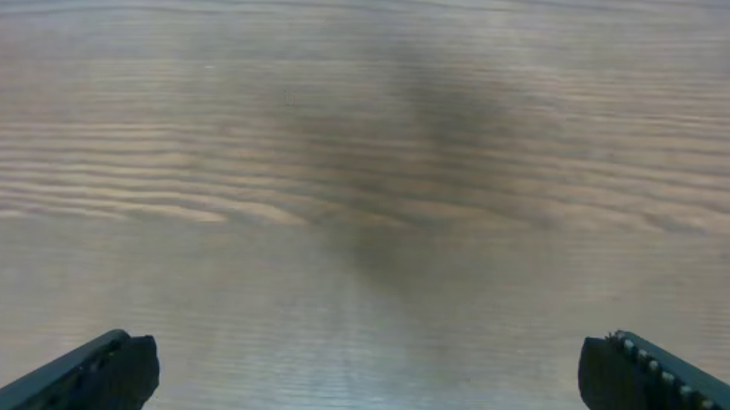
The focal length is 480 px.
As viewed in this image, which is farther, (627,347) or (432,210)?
(432,210)

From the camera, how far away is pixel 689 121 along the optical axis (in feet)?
1.16

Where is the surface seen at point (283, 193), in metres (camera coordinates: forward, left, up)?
(0.361, 0.061, 0.009)

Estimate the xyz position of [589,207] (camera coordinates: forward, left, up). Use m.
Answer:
(0.340, -0.160, -0.001)

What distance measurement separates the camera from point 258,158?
0.37 meters

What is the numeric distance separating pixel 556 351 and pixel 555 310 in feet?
0.09

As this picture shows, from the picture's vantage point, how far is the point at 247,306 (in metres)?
0.34

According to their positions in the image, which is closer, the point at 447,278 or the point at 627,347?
the point at 627,347

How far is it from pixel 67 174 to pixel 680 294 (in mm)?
459

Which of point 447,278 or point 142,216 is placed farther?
point 142,216

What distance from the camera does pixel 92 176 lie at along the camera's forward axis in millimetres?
378

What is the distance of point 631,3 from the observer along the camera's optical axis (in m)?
0.39

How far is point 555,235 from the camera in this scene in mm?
335

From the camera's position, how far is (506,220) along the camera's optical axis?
34.1 centimetres

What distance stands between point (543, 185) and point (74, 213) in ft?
1.16

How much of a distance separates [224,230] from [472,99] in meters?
0.21

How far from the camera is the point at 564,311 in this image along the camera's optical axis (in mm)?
318

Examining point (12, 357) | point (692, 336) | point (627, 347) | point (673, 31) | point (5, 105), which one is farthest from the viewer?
point (5, 105)

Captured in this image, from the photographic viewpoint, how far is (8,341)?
34.1 cm

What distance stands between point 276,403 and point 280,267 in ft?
0.29

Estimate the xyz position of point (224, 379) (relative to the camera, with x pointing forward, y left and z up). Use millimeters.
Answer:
(322, 93, -116)

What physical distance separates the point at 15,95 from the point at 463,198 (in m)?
0.39

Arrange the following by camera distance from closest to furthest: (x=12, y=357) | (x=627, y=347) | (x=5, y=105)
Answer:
(x=627, y=347) < (x=12, y=357) < (x=5, y=105)
